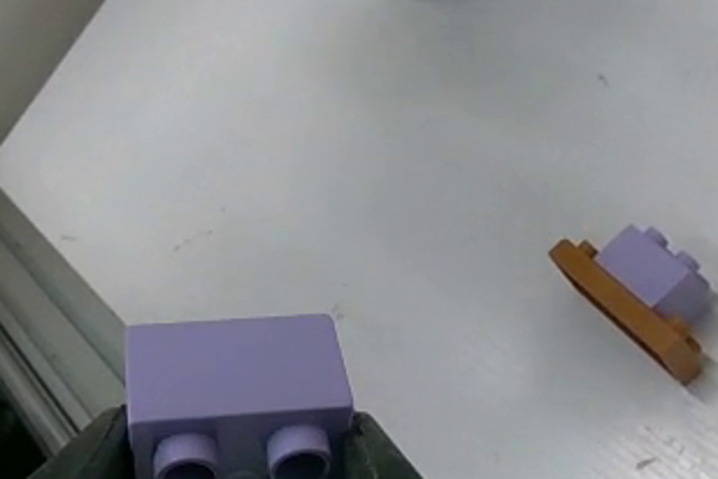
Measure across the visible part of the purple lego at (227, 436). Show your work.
Actual size ≈ 3.1 cm
Endpoints: (132, 443), (348, 429)
Size in the image = √((348 - 132)² + (443 - 429)²) = 216 px
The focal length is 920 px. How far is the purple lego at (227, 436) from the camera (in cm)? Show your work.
Distance = focal length × actual size / size in the image = 920 × 3.1 / 216 = 13.2 cm
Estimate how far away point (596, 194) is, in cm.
38.8
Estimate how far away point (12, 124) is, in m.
0.783
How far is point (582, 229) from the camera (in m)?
0.386
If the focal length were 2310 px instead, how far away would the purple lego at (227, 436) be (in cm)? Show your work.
Distance = focal length × actual size / size in the image = 2310 × 3.1 / 216 = 33.2 cm
